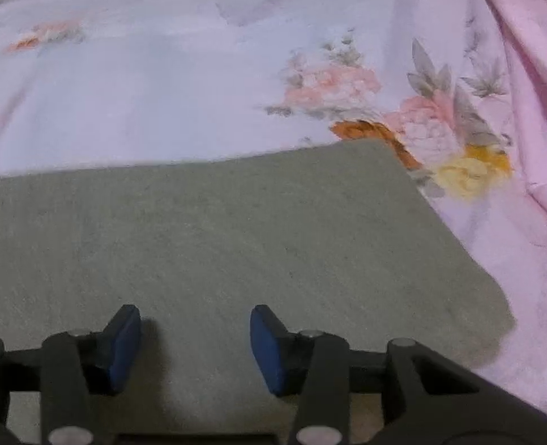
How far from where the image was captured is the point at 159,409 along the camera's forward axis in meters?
0.124

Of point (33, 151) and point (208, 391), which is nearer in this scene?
point (208, 391)

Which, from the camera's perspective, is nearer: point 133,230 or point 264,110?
point 133,230

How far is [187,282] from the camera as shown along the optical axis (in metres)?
0.163

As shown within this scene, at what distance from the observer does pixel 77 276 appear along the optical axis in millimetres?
171

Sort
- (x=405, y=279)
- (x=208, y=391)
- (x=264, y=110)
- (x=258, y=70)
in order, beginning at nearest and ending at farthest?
(x=208, y=391) < (x=405, y=279) < (x=264, y=110) < (x=258, y=70)

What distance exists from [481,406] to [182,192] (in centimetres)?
17.1

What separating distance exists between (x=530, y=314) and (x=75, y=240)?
23.3 centimetres

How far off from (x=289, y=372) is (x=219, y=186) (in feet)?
0.421

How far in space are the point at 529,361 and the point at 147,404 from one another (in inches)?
6.63

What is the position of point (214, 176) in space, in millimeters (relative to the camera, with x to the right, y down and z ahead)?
(-30, -23, 213)

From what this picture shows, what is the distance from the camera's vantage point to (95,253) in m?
0.180

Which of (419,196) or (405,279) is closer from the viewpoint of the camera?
(405,279)

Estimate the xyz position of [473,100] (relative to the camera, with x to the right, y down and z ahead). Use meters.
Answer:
(0.158, -0.092, 0.293)

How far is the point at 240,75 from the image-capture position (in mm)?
360

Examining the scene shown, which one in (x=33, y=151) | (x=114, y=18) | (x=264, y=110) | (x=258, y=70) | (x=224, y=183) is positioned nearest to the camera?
(x=224, y=183)

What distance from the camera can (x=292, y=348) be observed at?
10.1 centimetres

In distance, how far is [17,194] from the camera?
20.6 cm

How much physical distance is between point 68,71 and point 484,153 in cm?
37.8

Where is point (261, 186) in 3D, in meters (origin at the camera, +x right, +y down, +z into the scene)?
(-0.006, -0.018, 0.211)

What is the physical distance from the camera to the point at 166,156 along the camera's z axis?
262mm

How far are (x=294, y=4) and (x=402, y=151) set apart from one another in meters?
0.220

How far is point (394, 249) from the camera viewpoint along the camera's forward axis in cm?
19.0
